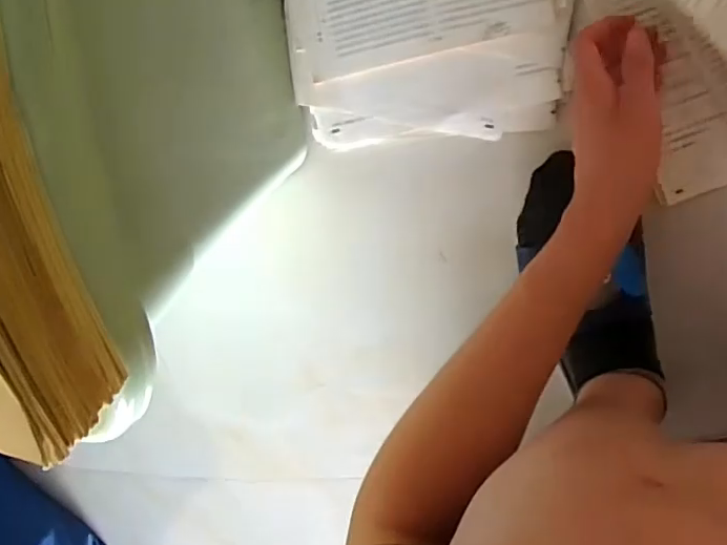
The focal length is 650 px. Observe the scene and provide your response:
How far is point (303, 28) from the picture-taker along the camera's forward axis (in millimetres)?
520

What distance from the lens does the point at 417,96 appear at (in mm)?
510

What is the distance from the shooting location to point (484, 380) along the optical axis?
1.211ft

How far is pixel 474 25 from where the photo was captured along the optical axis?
0.466 meters

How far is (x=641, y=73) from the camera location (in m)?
0.373

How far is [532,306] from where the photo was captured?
1.244 feet

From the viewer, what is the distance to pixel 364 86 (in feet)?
1.708

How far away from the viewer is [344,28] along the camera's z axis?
0.504 m

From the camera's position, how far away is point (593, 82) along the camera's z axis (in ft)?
1.284
